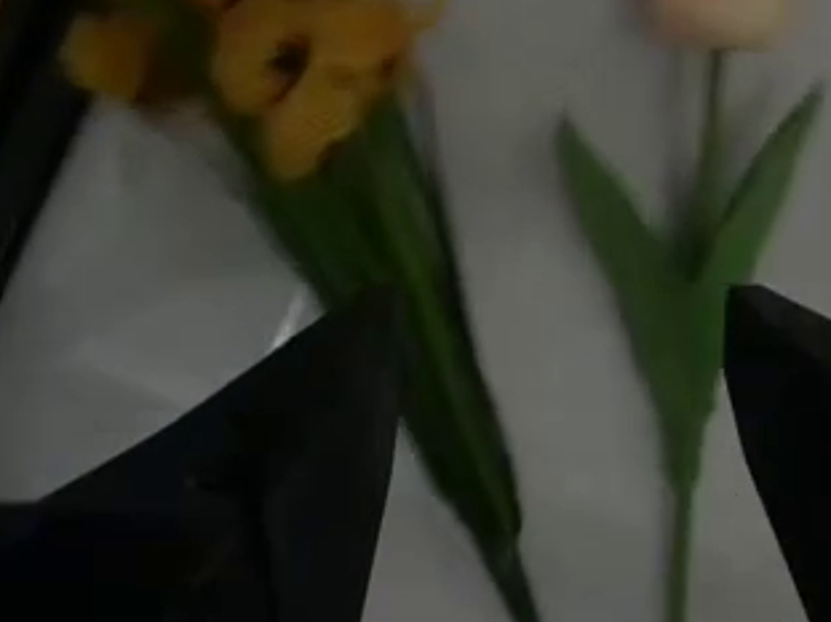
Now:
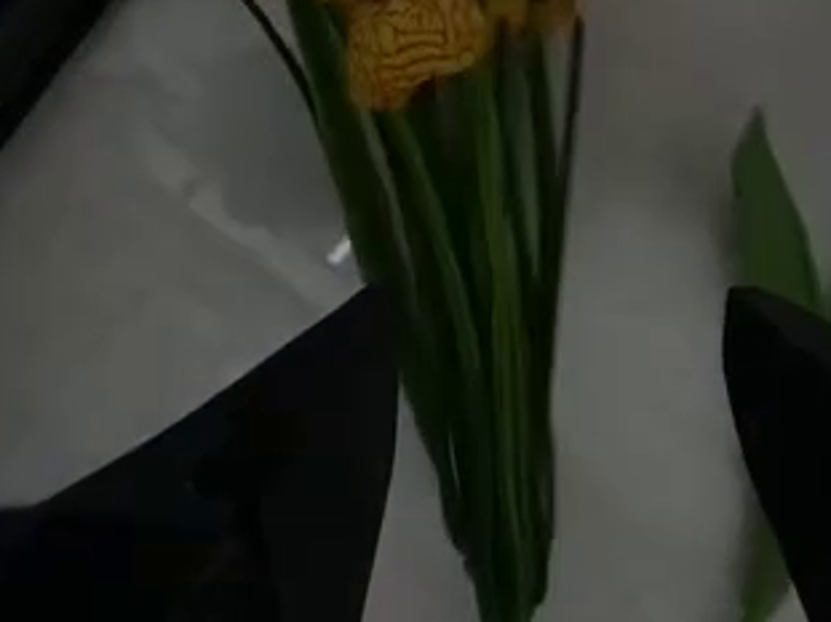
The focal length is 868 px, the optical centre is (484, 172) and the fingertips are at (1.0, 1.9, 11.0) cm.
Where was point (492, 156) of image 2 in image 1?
[384, 187]
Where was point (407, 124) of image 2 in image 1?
[320, 181]
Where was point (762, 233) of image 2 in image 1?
[592, 196]
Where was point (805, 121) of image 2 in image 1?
[601, 105]
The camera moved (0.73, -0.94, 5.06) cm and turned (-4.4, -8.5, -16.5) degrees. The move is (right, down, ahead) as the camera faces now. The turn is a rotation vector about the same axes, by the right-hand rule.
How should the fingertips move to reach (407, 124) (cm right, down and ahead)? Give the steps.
Same point in image 1: (320, 181)
Lens distortion: small
Corrected for the turn = (320, 181) rotated by (4.4, 8.5, 16.5) degrees = (462, 87)
Shift in x = 462 − 407 = 55 px
Pixels from centre = 462 − 484 = -22 px
Depth = (focal length × move right − pixels from centre × move ahead) / shift = (868 × 0.73 − (-22) × 5.06) / 55 = (633.64 − (-111.32)) / 55 = 744.96 / 55 = 13.5 cm
Right of the camera = (x − centre x) × depth / focal length = (407 − 484) × 13.5 / 868 = -1.2 cm
Down from the camera = (y − centre y) × depth / focal length = (124 − 172) × 13.5 / 868 = -0.7 cm
From the fingertips = (right, down, depth) − fingertips = (-1.2, -0.7, 13.5) − (1.0, 1.9, 11.0) = (-2.2, -2.6, 2.5) cm
Between the fingers? no
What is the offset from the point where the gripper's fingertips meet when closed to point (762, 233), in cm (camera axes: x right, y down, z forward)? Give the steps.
Same point in image 1: (592, 196)
Lens distortion: small
Corrected for the turn = (592, 196) rotated by (4.4, 8.5, 16.5) degrees = (722, 179)
Shift in y = 179 − 233 = -54 px
Pixels from centre = 179 − 172 = 7 px
Depth = (focal length × move down − pixels from centre × move ahead) / shift = (868 × (-0.94) − 7 × 5.06) / (-54) = (-815.92 − 35.42) / (-54) = -851.34 / (-54) = 15.8 cm
Right of the camera = (x − centre x) × depth / focal length = (762 − 484) × 15.8 / 868 = 5.1 cm
Down from the camera = (y − centre y) × depth / focal length = (233 − 172) × 15.8 / 868 = 1.1 cm
From the fingertips = (right, down, depth) − fingertips = (5.1, 1.1, 15.8) − (1.0, 1.9, 11.0) = (4.1, -0.8, 4.8) cm
Between the fingers? no
